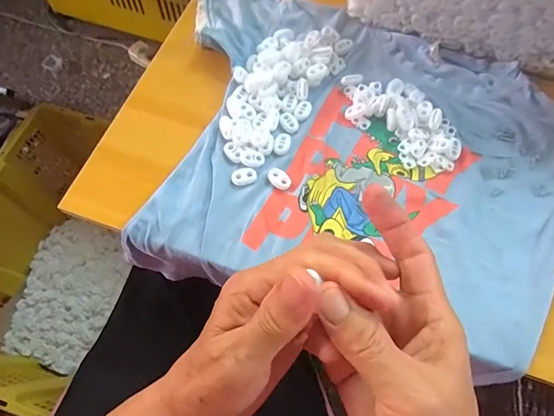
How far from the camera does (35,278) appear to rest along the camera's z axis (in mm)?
798

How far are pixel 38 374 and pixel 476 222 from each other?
81.9 cm

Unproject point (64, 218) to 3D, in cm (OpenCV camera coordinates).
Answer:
(-47.2, 2.4, 86.8)

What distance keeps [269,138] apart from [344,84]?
102 mm

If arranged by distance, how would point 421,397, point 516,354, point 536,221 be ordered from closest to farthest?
1. point 421,397
2. point 516,354
3. point 536,221

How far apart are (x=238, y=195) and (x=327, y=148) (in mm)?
97

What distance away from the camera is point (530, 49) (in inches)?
15.34

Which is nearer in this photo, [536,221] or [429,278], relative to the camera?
[429,278]

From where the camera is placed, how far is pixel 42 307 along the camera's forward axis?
0.779 m

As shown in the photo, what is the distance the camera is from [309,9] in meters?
0.441

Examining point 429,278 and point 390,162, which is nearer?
point 429,278

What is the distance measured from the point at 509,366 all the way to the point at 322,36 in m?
0.352

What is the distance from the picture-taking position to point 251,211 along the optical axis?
343 millimetres

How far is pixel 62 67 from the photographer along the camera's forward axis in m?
1.053

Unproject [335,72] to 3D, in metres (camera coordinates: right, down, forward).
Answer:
(0.061, -0.141, 0.406)

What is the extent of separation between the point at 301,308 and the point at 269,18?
36.8 cm

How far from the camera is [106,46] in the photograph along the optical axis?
110.5cm

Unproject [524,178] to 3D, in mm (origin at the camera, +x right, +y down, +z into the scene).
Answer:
(229, -27, 359)

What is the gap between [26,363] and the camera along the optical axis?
755mm

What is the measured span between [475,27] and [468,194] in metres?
0.175

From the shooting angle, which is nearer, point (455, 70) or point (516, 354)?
point (516, 354)

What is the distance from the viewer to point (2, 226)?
0.730 m

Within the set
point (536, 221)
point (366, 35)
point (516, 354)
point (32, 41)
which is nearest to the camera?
point (516, 354)
